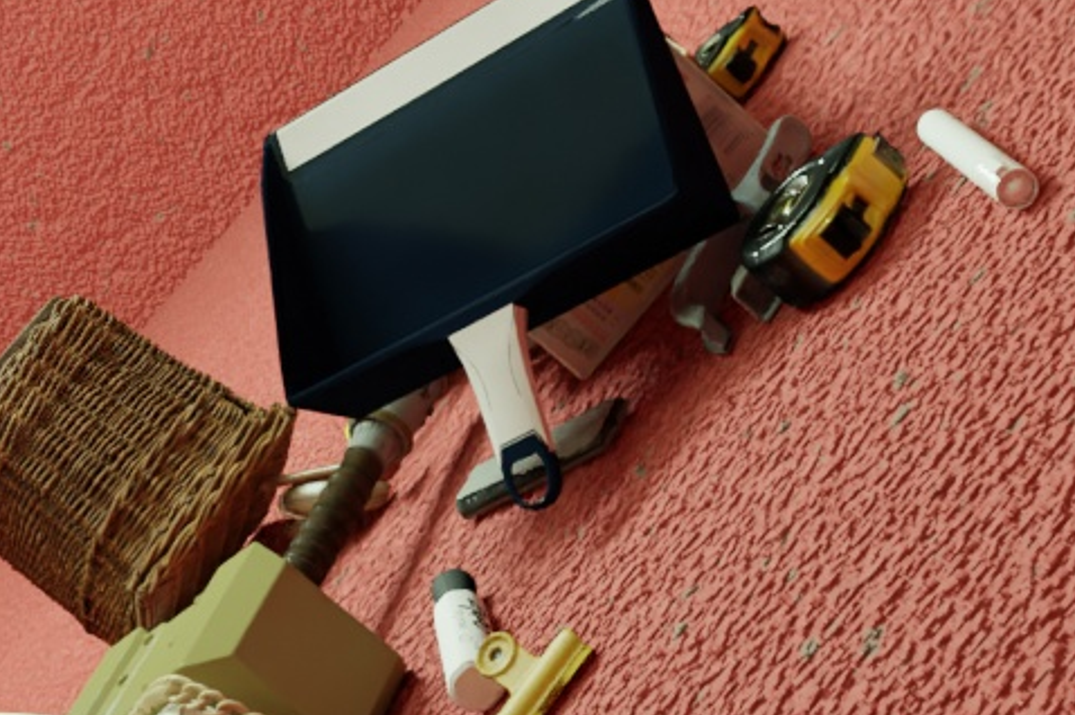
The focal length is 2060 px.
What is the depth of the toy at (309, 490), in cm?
127.2
